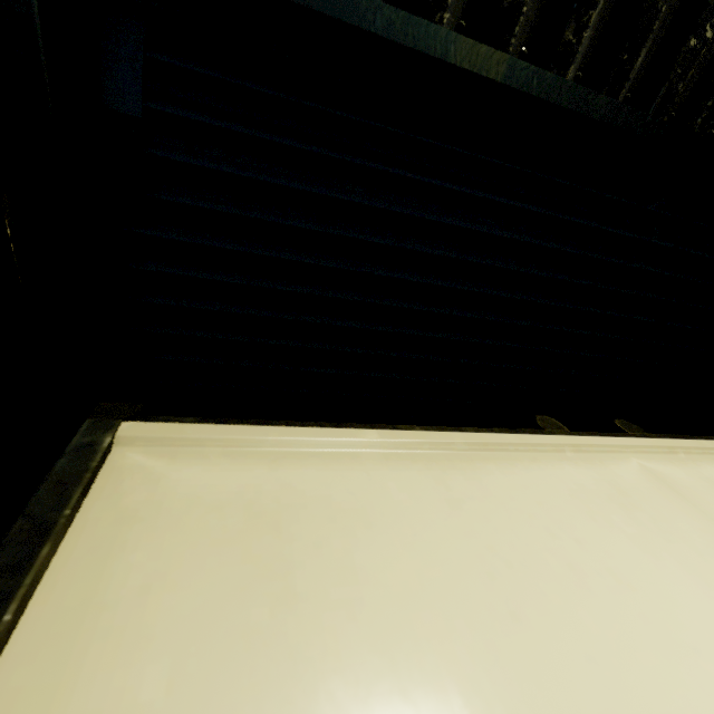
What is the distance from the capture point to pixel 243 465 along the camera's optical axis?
2.23ft

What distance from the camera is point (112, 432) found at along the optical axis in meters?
0.65

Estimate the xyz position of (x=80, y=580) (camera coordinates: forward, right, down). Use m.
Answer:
(0.45, -0.35, 0.28)

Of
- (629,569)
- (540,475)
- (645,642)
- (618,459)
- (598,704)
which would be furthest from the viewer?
(618,459)

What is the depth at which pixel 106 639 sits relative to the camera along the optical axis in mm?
400

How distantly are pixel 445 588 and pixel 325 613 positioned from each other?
0.62 ft

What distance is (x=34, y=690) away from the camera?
1.16 ft

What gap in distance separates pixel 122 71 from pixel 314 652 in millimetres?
1191

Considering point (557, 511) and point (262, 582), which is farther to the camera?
point (557, 511)

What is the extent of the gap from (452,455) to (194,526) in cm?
56

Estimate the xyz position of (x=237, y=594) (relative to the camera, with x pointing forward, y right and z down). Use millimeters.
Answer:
(472, -159, 314)

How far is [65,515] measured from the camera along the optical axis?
1.62 feet

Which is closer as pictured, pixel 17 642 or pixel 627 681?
pixel 17 642

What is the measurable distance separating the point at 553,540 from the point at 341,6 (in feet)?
3.50

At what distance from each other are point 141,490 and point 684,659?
863mm

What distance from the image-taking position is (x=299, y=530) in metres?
0.58

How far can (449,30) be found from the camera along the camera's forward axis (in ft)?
2.30

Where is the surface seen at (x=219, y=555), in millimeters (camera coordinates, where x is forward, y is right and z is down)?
(514, -198, 285)

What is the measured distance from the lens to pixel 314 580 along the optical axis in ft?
1.67

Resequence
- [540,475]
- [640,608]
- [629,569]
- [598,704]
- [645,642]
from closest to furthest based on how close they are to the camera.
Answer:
[598,704] < [645,642] < [640,608] < [629,569] < [540,475]

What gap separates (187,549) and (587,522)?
0.76 metres

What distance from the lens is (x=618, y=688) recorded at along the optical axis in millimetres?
468

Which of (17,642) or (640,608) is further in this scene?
(640,608)
